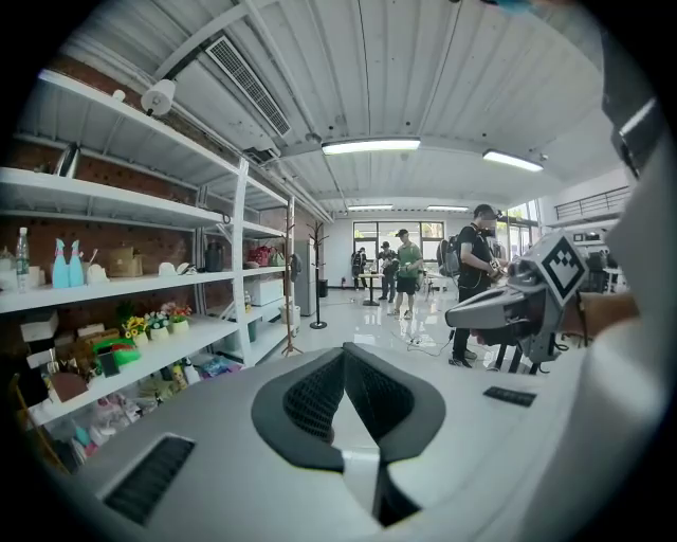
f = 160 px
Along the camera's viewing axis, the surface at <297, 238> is 12.5 feet out.
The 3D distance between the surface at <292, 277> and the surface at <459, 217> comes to 19.9 feet.
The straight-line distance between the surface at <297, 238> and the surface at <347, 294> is 7.5 feet.
